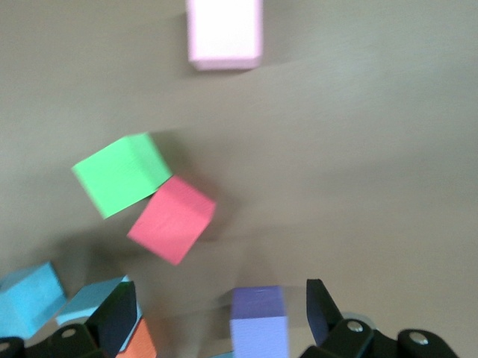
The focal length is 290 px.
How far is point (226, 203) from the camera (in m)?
0.346
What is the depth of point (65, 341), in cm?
9.8
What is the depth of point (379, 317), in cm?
37.5
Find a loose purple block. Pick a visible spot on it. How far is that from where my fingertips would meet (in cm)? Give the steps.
Where the fingertips would meet: at (221, 285), depth: about 16.4 cm
Loose purple block: at (259, 321), depth: about 31.2 cm
Forward = object depth - fingertip depth = 31.2 - 16.4 = 14.8 cm
Right of the fingertips: about 3.1 cm
Down from the fingertips: about 9.4 cm
Straight-line distance = sqrt(forward^2 + right^2 + down^2) = sqrt(14.8^2 + 3.1^2 + 9.4^2) = 17.8 cm
